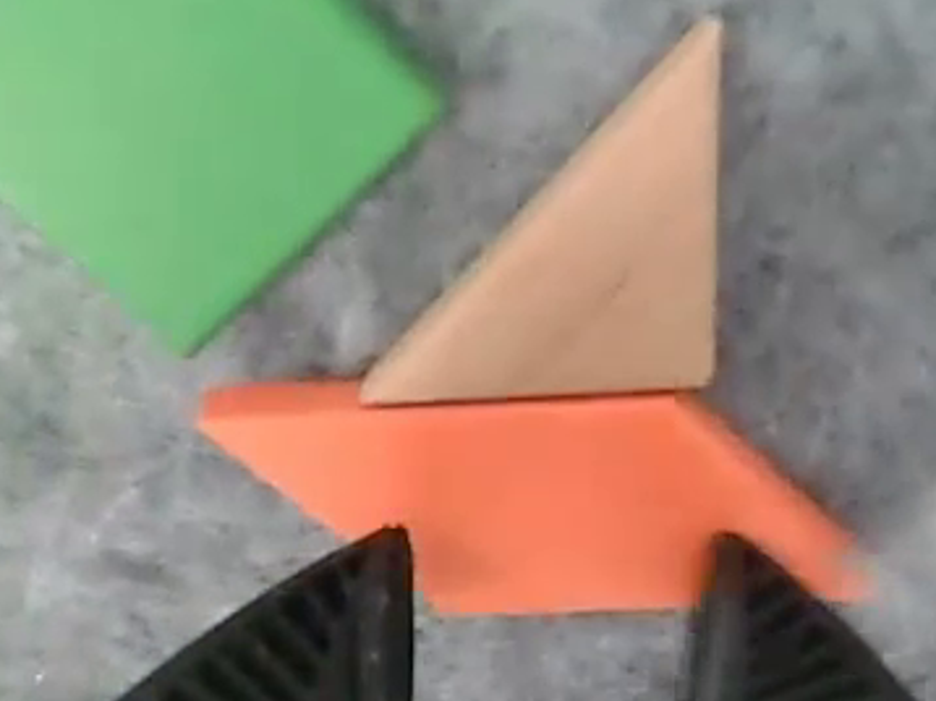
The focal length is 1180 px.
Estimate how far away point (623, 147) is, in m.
0.116
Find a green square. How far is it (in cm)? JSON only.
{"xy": [166, 69], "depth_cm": 11.2}
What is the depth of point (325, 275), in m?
0.129
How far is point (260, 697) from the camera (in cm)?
10.1
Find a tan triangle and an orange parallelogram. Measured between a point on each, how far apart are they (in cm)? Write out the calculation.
Tan triangle: at (584, 291), depth ~ 12.1 cm
Orange parallelogram: at (532, 477), depth ~ 13.0 cm
Offset across the image ~ 2.0 cm
Depth offset = 13.0 - 12.1 = 0.9 cm
Straight-line distance = sqrt(offset across the image**2 + depth offset**2) = sqrt(2.0**2 + 0.9**2) = 2.2 cm
